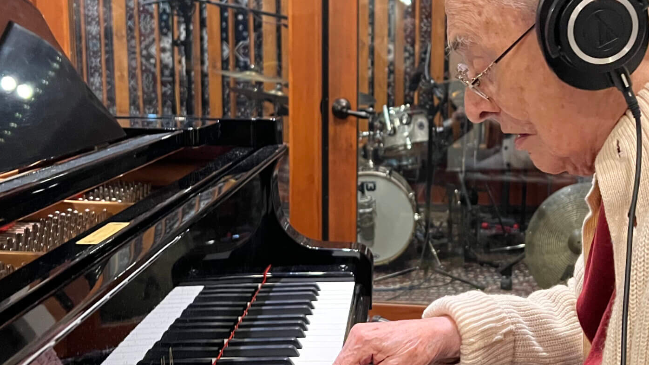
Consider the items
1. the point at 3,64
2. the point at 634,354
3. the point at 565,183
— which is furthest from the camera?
the point at 565,183

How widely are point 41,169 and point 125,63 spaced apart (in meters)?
2.40

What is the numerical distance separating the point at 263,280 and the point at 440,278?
204 centimetres

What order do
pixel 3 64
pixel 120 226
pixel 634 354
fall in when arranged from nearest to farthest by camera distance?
pixel 634 354 < pixel 120 226 < pixel 3 64

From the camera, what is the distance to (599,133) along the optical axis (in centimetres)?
95

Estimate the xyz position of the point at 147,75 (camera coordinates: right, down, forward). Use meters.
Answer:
(-0.84, -0.51, 3.67)

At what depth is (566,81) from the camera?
89 cm

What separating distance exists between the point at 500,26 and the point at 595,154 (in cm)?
21

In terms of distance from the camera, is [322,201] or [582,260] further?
[322,201]

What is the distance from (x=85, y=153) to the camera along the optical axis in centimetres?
154

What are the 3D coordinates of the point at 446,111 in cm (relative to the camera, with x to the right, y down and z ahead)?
(56, -33, 347)

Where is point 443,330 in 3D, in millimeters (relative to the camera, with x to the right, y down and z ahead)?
(203, 252, 1292)

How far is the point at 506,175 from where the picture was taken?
3502 mm

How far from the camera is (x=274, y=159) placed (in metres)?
1.80

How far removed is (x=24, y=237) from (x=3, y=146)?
165 millimetres

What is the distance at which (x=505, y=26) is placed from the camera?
0.93 m

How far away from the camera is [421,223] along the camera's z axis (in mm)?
3557

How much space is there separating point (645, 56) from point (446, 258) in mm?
2731

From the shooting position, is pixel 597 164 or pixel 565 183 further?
pixel 565 183

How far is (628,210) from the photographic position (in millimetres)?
873

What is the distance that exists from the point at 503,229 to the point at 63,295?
2875mm

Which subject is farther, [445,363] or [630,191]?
[445,363]

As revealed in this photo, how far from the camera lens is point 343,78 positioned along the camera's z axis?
3.39 meters
